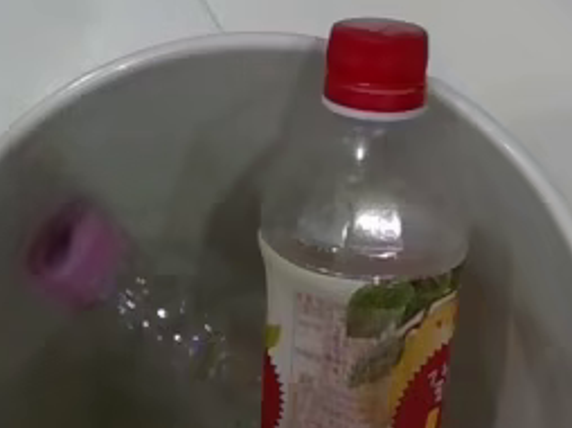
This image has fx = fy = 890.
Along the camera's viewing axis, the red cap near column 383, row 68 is 0.26 m out.
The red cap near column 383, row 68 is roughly 0.03 m across.
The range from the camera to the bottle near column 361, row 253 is 0.27 m.
